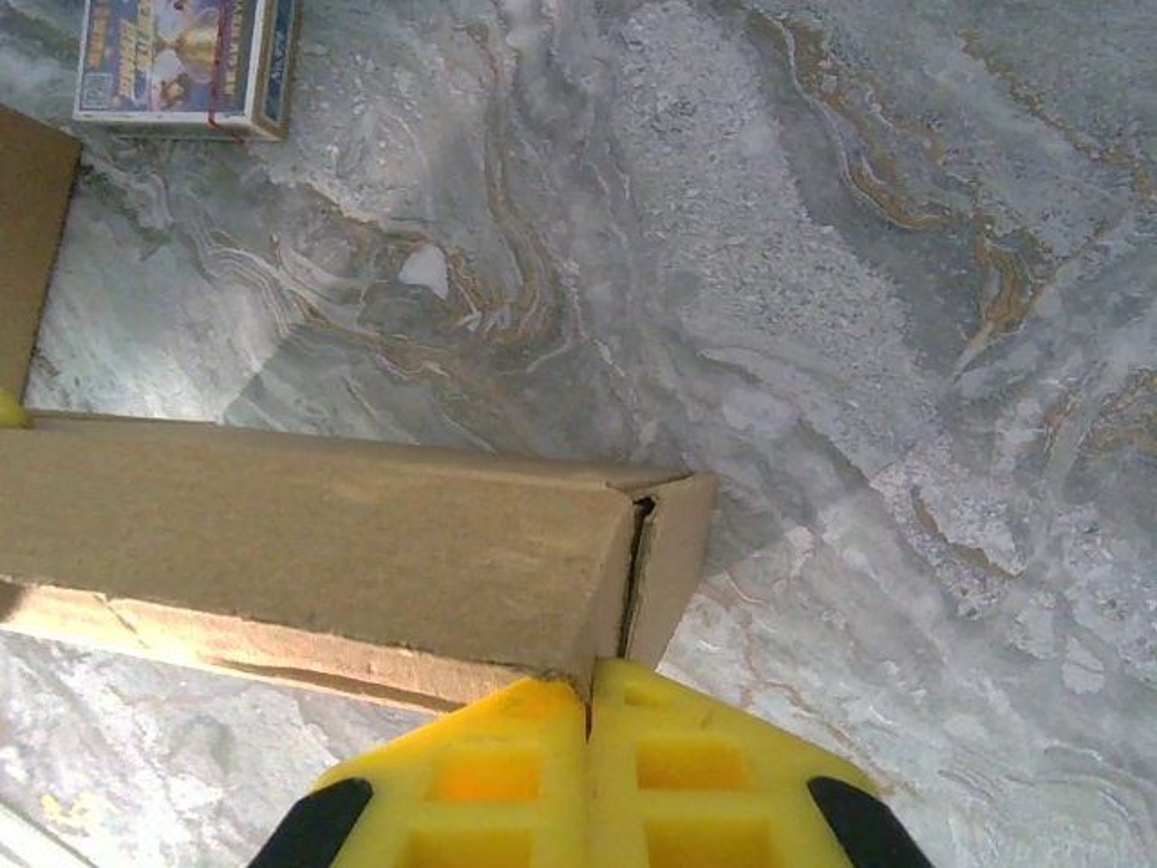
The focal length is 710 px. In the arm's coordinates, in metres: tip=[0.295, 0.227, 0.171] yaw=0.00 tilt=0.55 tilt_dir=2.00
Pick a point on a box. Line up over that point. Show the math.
Box: at (170, 67)
Spot straight below the gripper: (700, 561)
Error right in the image ≈ -0.198 m
Error up in the image ≈ 0.194 m
Image right, in the arm's axes = (cos(yaw), sin(yaw)) = (cos(0.00), sin(0.00)) = (1.000, 0.000)
Image up, in the arm's axes = (-sin(yaw), cos(yaw)) = (0.000, 1.000)
Move = error right * image right + error up * image up = -0.198 * (1.000, 0.000) + 0.194 * (0.000, 1.000) = (-0.198, 0.194) m
Target = tip + move = (0.295, 0.227) + (-0.198, 0.194) = (0.097, 0.421) m
Distance to move = sqrt((-0.198)^2 + 0.194^2) = 0.277 m
Lined up before moving (within 0.02 m)? 0.277 >= 0.02, so no
